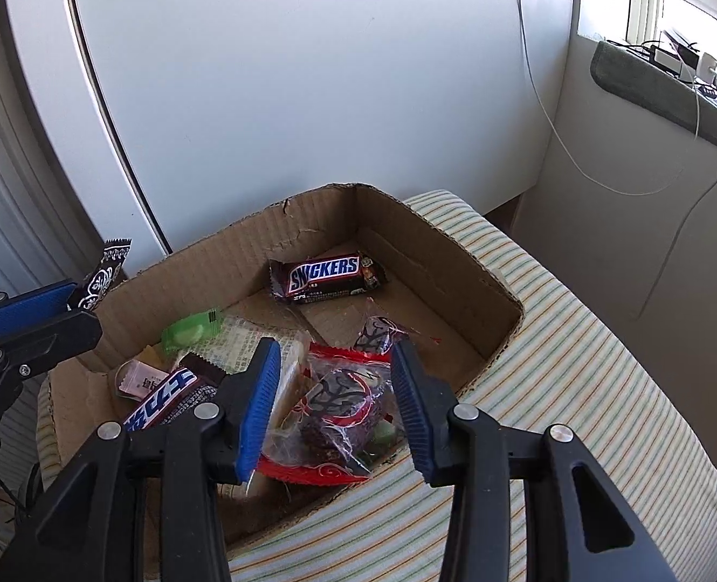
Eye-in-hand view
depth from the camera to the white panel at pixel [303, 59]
19 centimeters

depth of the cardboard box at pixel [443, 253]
21 centimeters

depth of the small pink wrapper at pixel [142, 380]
15 centimeters

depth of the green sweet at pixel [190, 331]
18 centimeters

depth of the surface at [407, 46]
23 centimeters

